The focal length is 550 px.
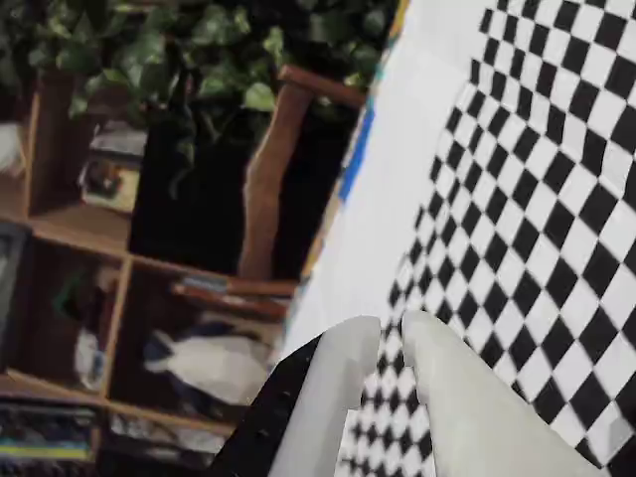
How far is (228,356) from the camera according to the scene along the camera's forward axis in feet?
4.868

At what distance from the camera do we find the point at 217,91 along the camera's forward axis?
0.973 meters

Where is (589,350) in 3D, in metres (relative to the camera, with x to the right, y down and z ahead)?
(0.102, 0.051, 0.214)

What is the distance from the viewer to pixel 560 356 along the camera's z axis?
0.233m

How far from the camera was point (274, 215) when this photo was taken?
0.890 metres

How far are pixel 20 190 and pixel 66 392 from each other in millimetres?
627

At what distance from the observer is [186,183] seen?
1.109 m

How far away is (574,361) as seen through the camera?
8.76 inches

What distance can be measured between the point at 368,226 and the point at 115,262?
119.8cm

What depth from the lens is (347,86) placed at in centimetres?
86.6

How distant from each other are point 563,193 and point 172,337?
146.6 centimetres

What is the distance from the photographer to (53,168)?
1.401m

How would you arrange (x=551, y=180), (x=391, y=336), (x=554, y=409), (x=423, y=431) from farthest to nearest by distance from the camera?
(x=391, y=336), (x=423, y=431), (x=551, y=180), (x=554, y=409)

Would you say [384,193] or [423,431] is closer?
[423,431]

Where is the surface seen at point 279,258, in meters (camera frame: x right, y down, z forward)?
(-0.128, 0.040, 0.899)

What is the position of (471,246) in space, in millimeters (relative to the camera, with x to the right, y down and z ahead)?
(72, 8, 338)

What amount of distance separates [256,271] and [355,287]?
38.5cm

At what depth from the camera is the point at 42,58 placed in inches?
37.11

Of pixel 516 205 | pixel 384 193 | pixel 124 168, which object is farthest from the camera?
pixel 124 168

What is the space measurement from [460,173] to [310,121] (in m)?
0.659

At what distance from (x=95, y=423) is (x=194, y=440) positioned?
11.59 inches

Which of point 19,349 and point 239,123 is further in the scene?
point 19,349

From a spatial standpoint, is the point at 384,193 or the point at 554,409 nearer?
the point at 554,409
